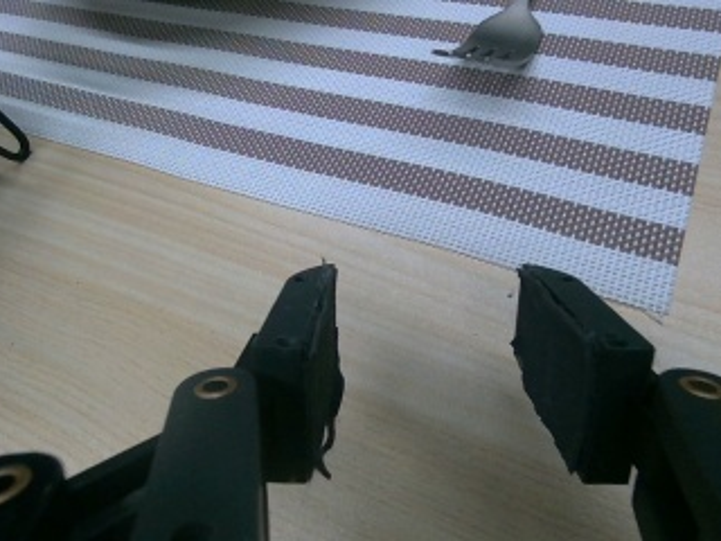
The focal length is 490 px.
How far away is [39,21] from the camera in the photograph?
0.771ft

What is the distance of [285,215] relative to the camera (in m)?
0.152

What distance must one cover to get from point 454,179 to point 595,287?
5.1 cm

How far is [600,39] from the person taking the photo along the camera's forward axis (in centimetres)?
16.1

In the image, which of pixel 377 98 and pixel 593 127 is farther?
pixel 377 98

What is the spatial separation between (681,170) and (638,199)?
0.053ft

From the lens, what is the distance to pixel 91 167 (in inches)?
7.07

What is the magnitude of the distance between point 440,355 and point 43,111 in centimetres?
18.8

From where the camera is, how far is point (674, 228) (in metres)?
0.124

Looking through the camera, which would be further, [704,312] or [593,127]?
[593,127]

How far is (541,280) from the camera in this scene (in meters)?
0.089

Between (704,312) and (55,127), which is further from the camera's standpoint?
(55,127)

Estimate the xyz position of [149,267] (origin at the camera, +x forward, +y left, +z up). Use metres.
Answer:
(0.153, 0.065, 0.001)

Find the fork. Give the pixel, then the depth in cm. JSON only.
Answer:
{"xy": [499, 39], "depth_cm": 16.4}

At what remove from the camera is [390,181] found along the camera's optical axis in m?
0.150

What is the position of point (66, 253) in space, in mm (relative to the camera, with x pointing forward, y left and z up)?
(163, 95, 5)

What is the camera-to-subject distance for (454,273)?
13.1 centimetres

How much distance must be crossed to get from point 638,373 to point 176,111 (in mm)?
176
